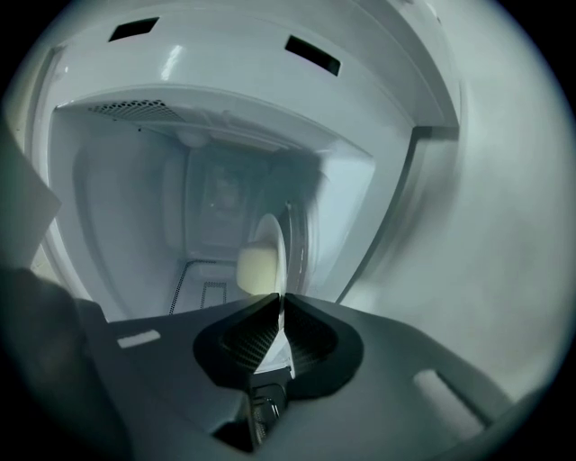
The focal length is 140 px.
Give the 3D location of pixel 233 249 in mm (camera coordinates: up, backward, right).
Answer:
(-60, -355, -146)

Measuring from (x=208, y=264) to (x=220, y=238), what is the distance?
0.251 ft

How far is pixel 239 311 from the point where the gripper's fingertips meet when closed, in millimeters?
42

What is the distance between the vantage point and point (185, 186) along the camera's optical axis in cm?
24.8

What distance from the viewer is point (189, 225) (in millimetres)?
286

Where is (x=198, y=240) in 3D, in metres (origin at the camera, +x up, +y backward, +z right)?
(-0.033, -0.313, -0.227)

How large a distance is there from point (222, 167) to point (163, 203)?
0.463 ft

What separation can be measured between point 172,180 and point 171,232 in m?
0.11

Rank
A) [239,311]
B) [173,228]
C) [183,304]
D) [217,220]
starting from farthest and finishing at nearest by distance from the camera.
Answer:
[217,220], [173,228], [183,304], [239,311]

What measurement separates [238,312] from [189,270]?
0.31 metres

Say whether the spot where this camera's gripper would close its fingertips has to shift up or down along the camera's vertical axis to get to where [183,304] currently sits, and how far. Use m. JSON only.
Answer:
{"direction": "down", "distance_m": 0.098}

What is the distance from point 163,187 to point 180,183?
43 millimetres

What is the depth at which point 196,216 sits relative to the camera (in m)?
0.29

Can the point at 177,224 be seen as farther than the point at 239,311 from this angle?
Yes

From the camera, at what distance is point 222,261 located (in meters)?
0.35

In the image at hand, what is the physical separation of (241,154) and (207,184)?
0.326 ft

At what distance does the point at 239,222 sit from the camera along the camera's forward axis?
1.092 ft

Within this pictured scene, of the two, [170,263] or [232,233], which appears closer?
[170,263]

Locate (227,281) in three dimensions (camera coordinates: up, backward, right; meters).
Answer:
(-0.138, -0.322, -0.154)

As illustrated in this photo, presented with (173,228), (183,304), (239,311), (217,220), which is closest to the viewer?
(239,311)

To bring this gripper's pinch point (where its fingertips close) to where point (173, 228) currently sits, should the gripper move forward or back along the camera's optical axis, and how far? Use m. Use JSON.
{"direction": "forward", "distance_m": 0.138}

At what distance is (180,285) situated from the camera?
23.8 cm

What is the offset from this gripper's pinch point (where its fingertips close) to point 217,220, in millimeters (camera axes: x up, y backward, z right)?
(72, -206, -164)

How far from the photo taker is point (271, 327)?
0.09 m

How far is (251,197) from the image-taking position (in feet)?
1.02

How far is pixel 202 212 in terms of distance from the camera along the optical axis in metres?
0.29
